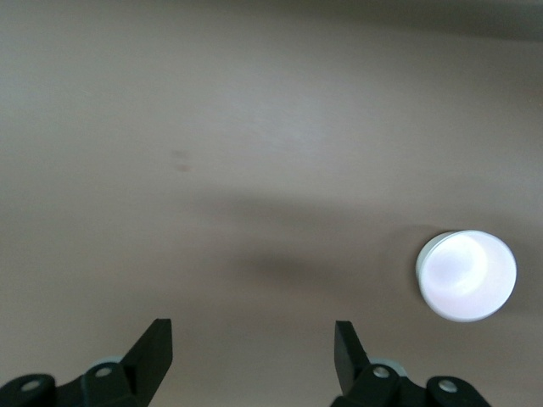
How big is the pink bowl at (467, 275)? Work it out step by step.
Actual size ≈ 13.5 cm
Edge pixels: (419, 287), (515, 263)
Size in the image = sqrt((515 - 419)^2 + (287 - 263)^2) = 99 px
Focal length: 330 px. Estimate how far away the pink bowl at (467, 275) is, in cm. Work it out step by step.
Distance = focal length * actual size / size in the image = 330 * 13.5 / 99 = 45.0 cm
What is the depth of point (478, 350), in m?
0.49
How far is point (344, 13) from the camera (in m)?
0.42
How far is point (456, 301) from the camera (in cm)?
45.7
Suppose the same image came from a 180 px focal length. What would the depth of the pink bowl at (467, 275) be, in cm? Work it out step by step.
Distance = focal length * actual size / size in the image = 180 * 13.5 / 99 = 24.5 cm
